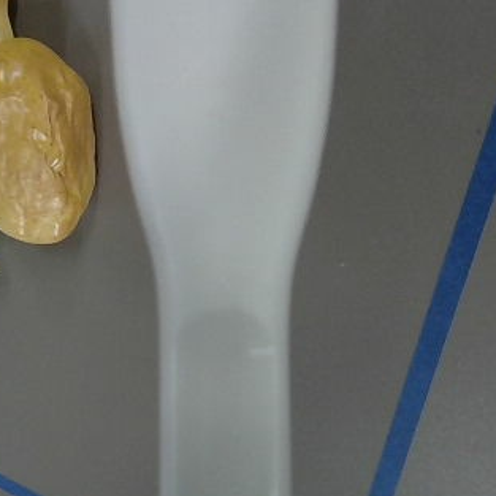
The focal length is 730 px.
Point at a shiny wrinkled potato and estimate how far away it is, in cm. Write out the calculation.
Position in the image: (24, 103)
Endpoints: (20, 38), (35, 243)
Apparent size = sqrt((35 - 20)^2 + (243 - 38)^2) = 206 px
True size: about 9.3 cm
Depth = focal length * true size / apparent size = 730 * 9.3 / 206 = 33.0 cm
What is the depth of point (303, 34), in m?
0.18
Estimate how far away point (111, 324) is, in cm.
37.7
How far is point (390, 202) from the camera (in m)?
0.30
